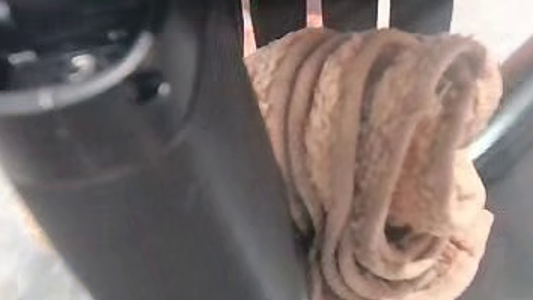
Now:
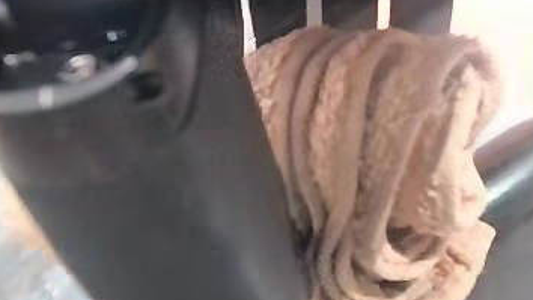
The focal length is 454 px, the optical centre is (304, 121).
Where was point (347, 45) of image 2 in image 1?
moved
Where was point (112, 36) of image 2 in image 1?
on the gripper
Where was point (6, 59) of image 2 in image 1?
on the gripper
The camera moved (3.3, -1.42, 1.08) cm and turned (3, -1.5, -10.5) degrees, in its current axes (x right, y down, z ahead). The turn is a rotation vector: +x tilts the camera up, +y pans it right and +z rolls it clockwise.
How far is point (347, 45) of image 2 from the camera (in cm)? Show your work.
In image 1: it moved, so can't triangulate
Estimated depth ≈ 7.8 cm
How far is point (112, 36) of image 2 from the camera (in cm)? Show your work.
In image 1: it moves with the camera, so can't triangulate
Estimated depth ≈ 5.7 cm
